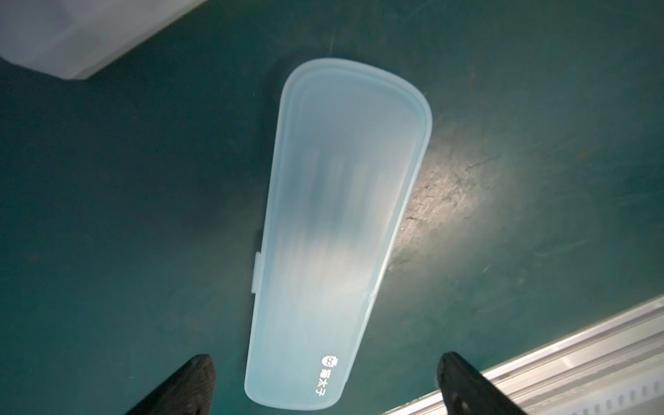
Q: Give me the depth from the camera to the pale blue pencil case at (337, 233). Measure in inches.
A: 5.4
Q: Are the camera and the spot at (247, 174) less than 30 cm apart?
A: yep
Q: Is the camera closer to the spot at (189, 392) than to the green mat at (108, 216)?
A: yep
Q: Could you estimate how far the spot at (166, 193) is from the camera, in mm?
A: 130
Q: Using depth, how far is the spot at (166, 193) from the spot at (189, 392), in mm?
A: 97
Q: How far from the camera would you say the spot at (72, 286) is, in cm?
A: 14.8
